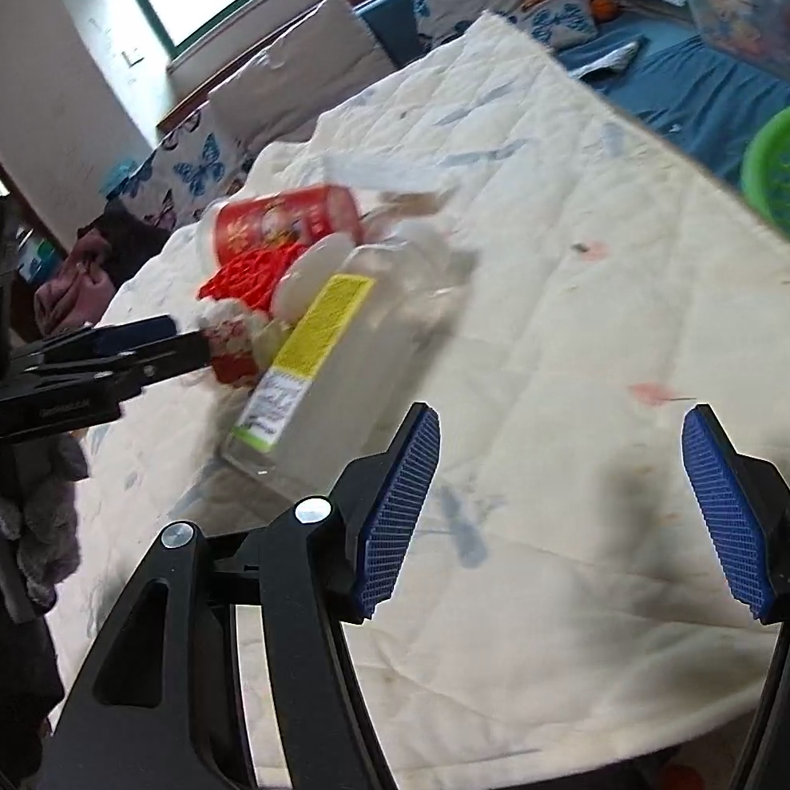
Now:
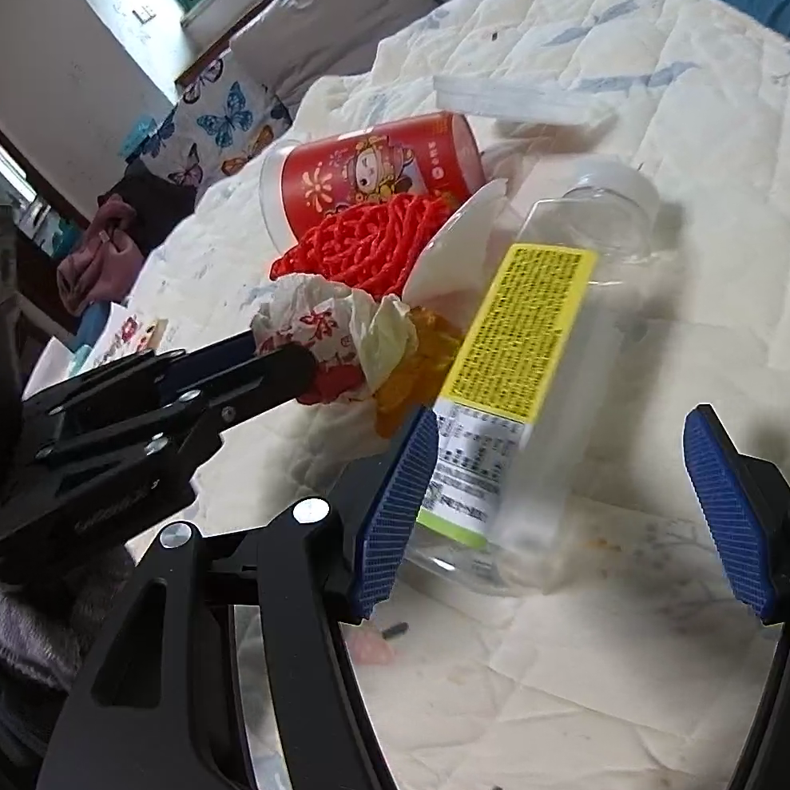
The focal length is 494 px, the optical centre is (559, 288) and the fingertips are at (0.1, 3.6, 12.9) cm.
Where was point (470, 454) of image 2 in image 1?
[276, 398]
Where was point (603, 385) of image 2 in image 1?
[393, 376]
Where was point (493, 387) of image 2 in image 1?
[297, 359]
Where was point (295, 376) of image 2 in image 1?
[194, 350]
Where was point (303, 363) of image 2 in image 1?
[201, 342]
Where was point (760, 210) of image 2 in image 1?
[533, 254]
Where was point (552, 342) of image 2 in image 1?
[332, 333]
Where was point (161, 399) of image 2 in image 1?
[103, 352]
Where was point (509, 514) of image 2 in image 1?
[288, 433]
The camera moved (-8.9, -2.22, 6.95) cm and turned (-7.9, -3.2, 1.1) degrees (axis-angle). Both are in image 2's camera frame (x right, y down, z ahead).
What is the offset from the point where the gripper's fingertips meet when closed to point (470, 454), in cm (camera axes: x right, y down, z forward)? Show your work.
In image 1: (276, 398)
Lens distortion: too large to triangulate
Depth by eye ≈ 13.1 cm
Right of the camera ≈ -2.5 cm
Down from the camera ≈ 4.7 cm
From the fingertips = (right, down, depth) − fingertips = (-2.5, 4.7, 13.1) − (0.1, 3.6, 12.9) = (-2.6, 1.1, 0.2) cm
Between the fingers? maybe
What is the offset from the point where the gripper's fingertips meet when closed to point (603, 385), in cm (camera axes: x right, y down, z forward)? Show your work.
In image 1: (393, 376)
Lens distortion: small
Without the rotation = (393, 376) rotated by (7.9, 3.2, -1.1) degrees = (426, 309)
Parallax in x = 426 − 603 = -177 px
Pixels from centre = 426 − 559 = -133 px
Depth = (focal length × move right − pixels from centre × move ahead) / parallax = (494 × (-8.9) − (-133) × 6.95) / (-177) = (-4396.6 − (-924.35)) / (-177) = -3472.25 / (-177) = 19.6 cm
Right of the camera = (x − centre x) × depth / focal length = (603 − 559) × 19.6 / 494 = 1.7 cm
Down from the camera = (y − centre y) × depth / focal length = (385 − 288) × 19.6 / 494 = 3.8 cm
From the fingertips = (right, down, depth) − fingertips = (1.7, 3.8, 19.6) − (0.1, 3.6, 12.9) = (1.6, 0.2, 6.7) cm
Between the fingers? no
